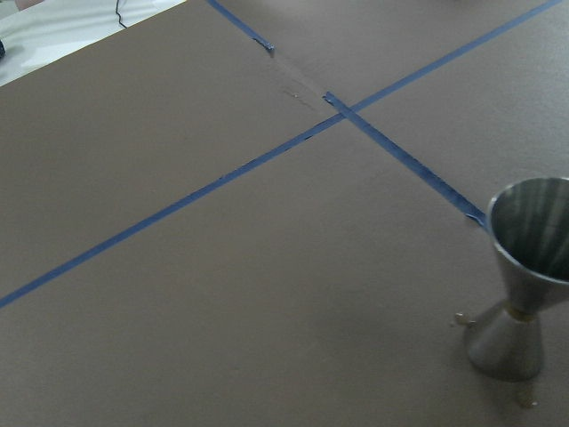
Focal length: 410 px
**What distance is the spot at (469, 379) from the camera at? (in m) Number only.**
0.232

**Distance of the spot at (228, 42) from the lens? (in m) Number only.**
0.534

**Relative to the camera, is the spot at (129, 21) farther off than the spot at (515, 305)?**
Yes

